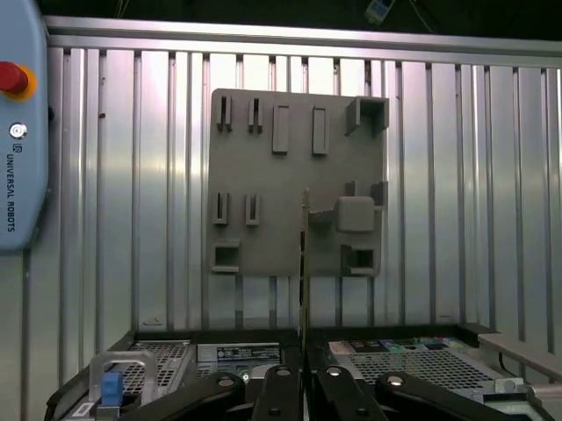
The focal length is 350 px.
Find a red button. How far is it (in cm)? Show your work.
Position in the image: (14, 82)
Endpoints: (14, 64), (14, 94)
Apparent size = 94 − 64 = 30 px
Real size ≈ 2.8 cm
Depth = focal length × real size / apparent size = 350 × 2.8 / 30 = 32.7 cm
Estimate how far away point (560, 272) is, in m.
0.442
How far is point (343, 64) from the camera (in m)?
0.428
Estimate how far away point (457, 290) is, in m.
0.429
